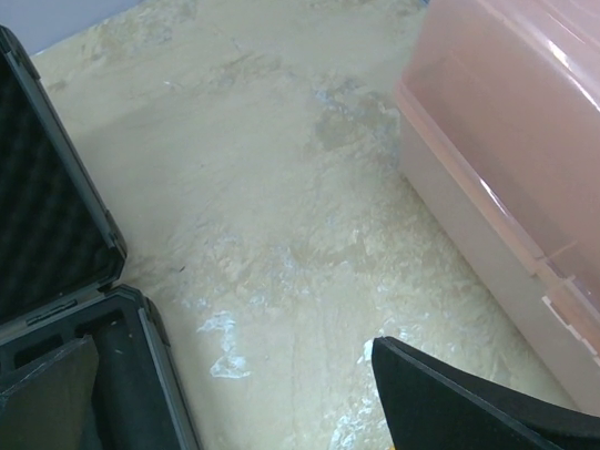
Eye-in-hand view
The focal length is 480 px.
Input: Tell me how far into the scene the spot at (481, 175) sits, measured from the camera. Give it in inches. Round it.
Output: That's 12 in.
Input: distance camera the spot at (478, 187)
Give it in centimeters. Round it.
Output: It's roughly 32 cm from the lens.
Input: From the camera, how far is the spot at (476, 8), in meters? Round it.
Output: That's 0.27 m.
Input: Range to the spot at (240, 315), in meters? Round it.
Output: Roughly 0.41 m from the viewpoint.
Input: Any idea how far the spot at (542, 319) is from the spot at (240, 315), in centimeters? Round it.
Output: About 22 cm, straight-line.
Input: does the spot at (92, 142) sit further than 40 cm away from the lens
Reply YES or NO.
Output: YES
